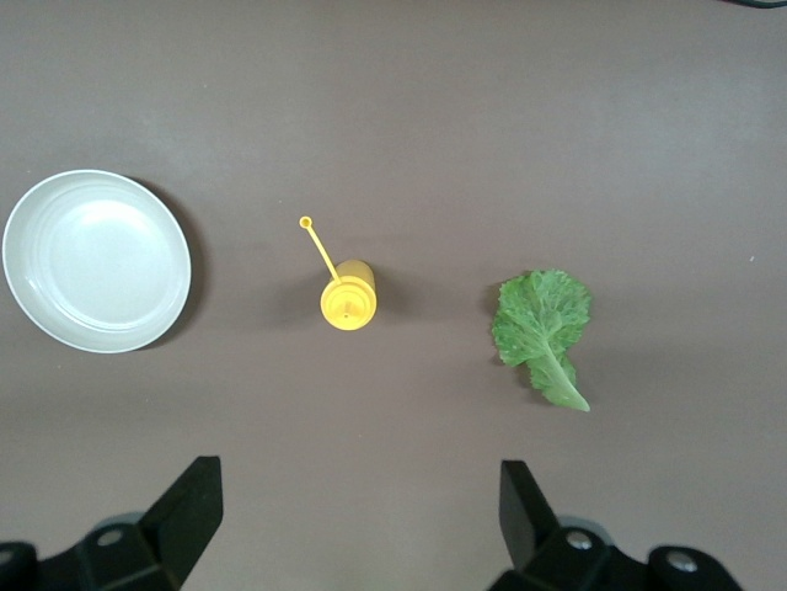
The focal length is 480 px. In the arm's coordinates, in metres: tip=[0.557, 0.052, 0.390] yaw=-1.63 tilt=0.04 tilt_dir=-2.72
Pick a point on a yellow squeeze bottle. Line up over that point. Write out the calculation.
Yellow squeeze bottle: at (348, 302)
Going straight down, the gripper lands at: (377, 297)
Offset right in the image ≈ -0.022 m
Offset up in the image ≈ 0.020 m
Image right, in the arm's axes = (cos(yaw), sin(yaw)) = (cos(-1.63), sin(-1.63)) = (-0.059, -0.998)
Image up, in the arm's axes = (-sin(yaw), cos(yaw)) = (0.998, -0.059)
Move = offset right × image right + offset up × image up = -0.022 × (-0.059, -0.998) + 0.020 × (0.998, -0.059) = (0.021, 0.021) m
New position = tip + move = (0.557, 0.052) + (0.021, 0.021) = (0.578, 0.073) m
Distance to move = √(0.021² + 0.021²) = 0.030 m
Lined up before the move (within 0.02 m)? 0.030 ≥ 0.02, so no
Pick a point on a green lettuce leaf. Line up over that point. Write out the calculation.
Green lettuce leaf: at (542, 317)
Going straight down, the gripper lands at: (377, 297)
Offset right in the image ≈ 0.187 m
Offset up in the image ≈ -0.021 m
Image right, in the arm's axes = (cos(yaw), sin(yaw)) = (cos(-1.63), sin(-1.63)) = (-0.059, -0.998)
Image up, in the arm's axes = (-sin(yaw), cos(yaw)) = (0.998, -0.059)
Move = offset right × image right + offset up × image up = 0.187 × (-0.059, -0.998) + (-0.021) × (0.998, -0.059) = (-0.032, -0.185) m
New position = tip + move = (0.557, 0.052) + (-0.032, -0.185) = (0.525, -0.133) m
Distance to move = √((-0.032)² + (-0.185)²) = 0.188 m
Lined up before the move (within 0.02 m)? 0.188 ≥ 0.02, so no
